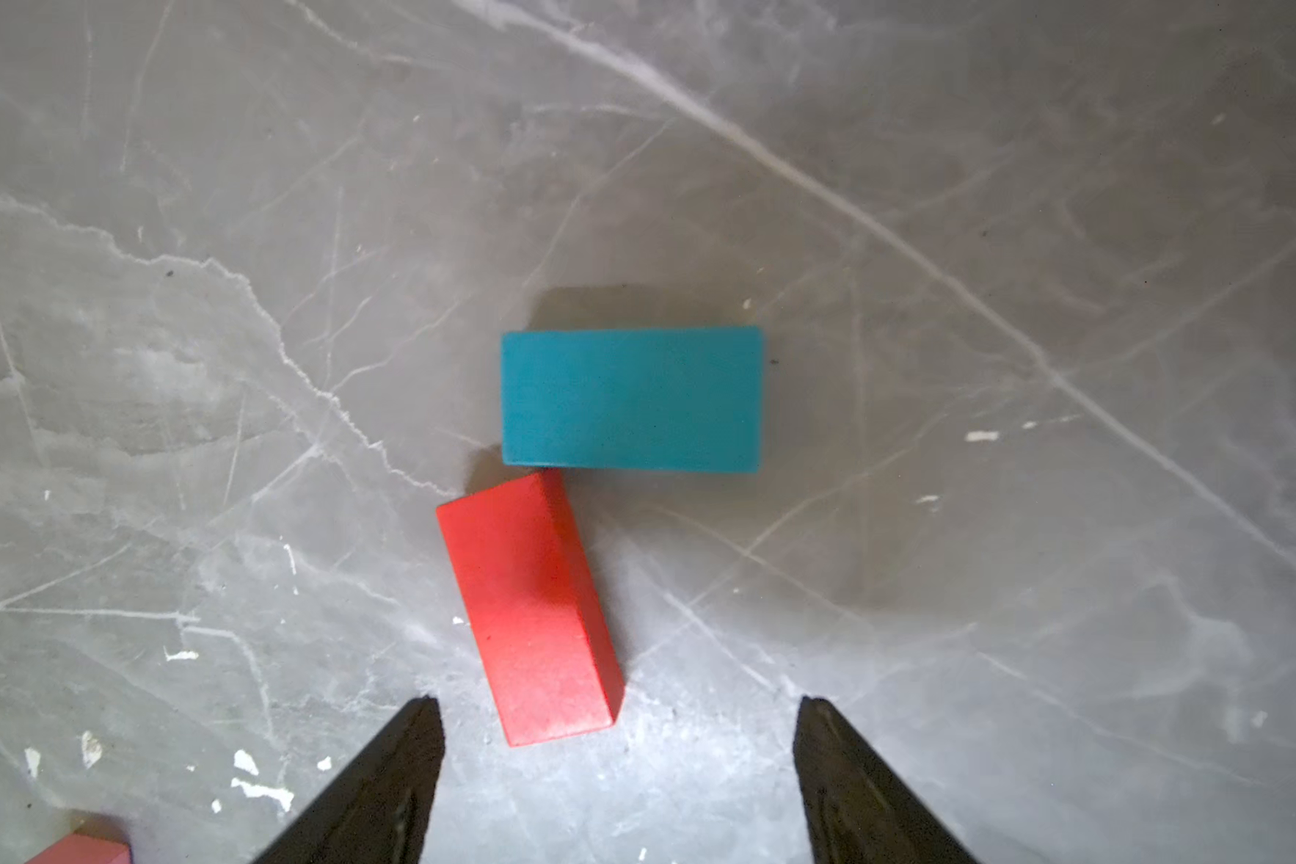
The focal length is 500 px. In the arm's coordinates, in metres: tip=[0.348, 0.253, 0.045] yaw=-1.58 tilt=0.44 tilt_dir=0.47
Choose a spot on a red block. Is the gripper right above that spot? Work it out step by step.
Red block: at (533, 608)
Going straight down, the gripper lands at: (639, 636)
Gap right in the image ≈ -0.023 m
Gap up in the image ≈ 0.012 m
Image right, in the arm's axes = (cos(yaw), sin(yaw)) = (cos(-1.58), sin(-1.58)) = (-0.009, -1.000)
Image up, in the arm's axes = (-sin(yaw), cos(yaw)) = (1.000, -0.009)
Move = gap right · image right + gap up · image up = -0.023 · (-0.009, -1.000) + 0.012 · (1.000, -0.009) = (0.012, 0.023) m
New position = tip + move = (0.348, 0.253) + (0.012, 0.023) = (0.360, 0.276) m
Distance to move = √(0.012² + 0.023²) = 0.026 m
Lined up (within 0.02 m)? 0.026 ≥ 0.02, so no
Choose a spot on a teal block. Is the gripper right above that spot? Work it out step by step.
Teal block: at (631, 395)
Going straight down, the gripper lands at: (639, 636)
Gap right in the image ≈ -0.001 m
Gap up in the image ≈ 0.059 m
Image right, in the arm's axes = (cos(yaw), sin(yaw)) = (cos(-1.58), sin(-1.58)) = (-0.009, -1.000)
Image up, in the arm's axes = (-sin(yaw), cos(yaw)) = (1.000, -0.009)
Move = gap right · image right + gap up · image up = -0.001 · (-0.009, -1.000) + 0.059 · (1.000, -0.009) = (0.059, 0.000) m
New position = tip + move = (0.348, 0.253) + (0.059, 0.000) = (0.407, 0.253) m
Distance to move = √(0.059² + 0.000²) = 0.059 m
Lined up (within 0.02 m)? 0.059 ≥ 0.02, so no
